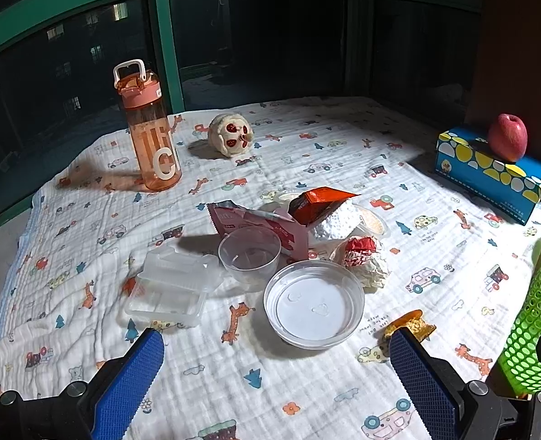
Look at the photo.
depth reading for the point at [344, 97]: 86.1 cm
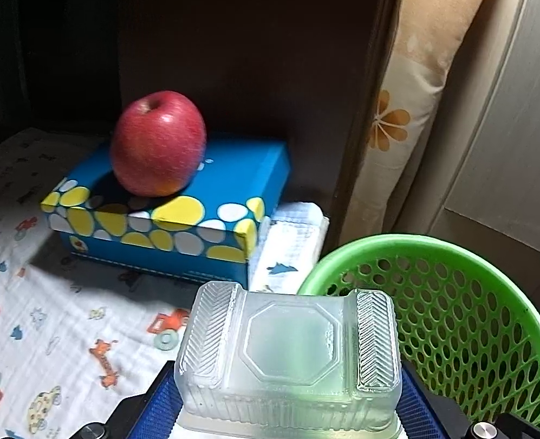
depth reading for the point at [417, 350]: 37.9 cm
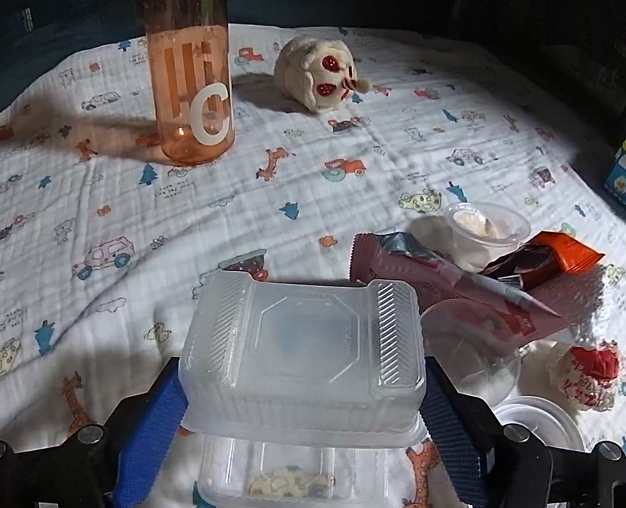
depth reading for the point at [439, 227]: 29.5 cm
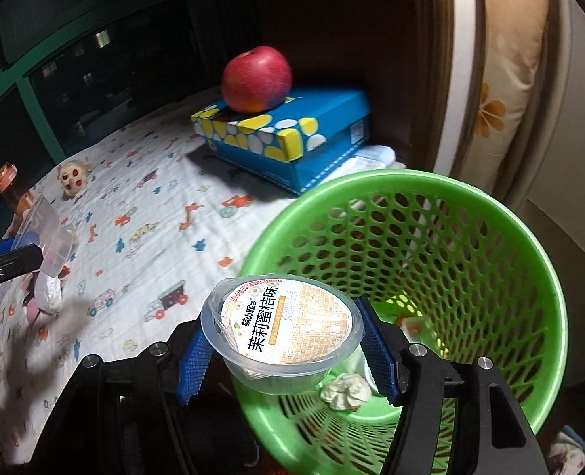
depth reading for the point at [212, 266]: 24.1 cm
